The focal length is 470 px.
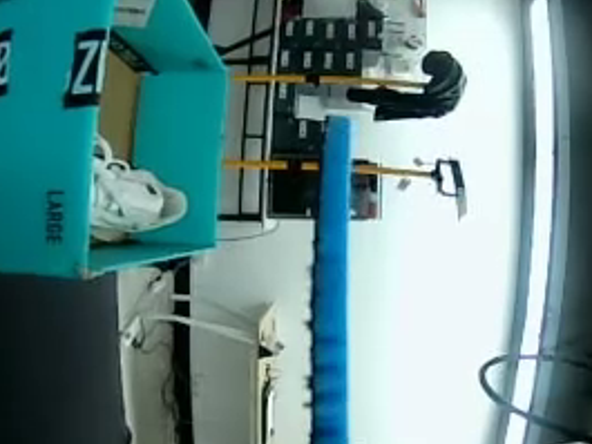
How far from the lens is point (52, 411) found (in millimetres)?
479

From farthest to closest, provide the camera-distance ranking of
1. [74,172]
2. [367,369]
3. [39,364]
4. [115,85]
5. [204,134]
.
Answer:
1. [367,369]
2. [204,134]
3. [115,85]
4. [39,364]
5. [74,172]

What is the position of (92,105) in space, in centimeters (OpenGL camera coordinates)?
(-14.2, 8.4, -30.2)

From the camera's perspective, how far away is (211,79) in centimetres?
69.2

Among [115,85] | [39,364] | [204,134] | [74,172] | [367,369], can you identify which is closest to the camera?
[74,172]

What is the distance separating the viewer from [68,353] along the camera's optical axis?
20.95 inches

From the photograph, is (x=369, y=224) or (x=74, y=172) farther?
(x=369, y=224)

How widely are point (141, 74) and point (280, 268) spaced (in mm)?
2516

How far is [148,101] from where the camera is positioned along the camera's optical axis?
2.315ft

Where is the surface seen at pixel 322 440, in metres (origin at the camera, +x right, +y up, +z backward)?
(0.004, -0.039, -0.078)

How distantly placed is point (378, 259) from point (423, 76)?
4.377ft

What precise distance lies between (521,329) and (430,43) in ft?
7.10

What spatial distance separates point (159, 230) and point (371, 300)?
2571mm

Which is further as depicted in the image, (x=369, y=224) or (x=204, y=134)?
(x=369, y=224)

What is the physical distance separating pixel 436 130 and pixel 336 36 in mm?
982

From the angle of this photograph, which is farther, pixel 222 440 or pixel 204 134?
pixel 222 440

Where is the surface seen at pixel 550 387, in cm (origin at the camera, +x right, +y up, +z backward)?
(177.9, -111.8, -279.3)

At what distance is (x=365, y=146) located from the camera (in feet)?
10.34

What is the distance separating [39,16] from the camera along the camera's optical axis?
30.5 centimetres

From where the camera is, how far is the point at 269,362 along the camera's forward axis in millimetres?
2853

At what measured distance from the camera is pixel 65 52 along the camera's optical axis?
0.994 feet

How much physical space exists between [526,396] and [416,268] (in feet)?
3.88

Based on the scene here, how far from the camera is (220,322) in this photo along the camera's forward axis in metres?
3.18
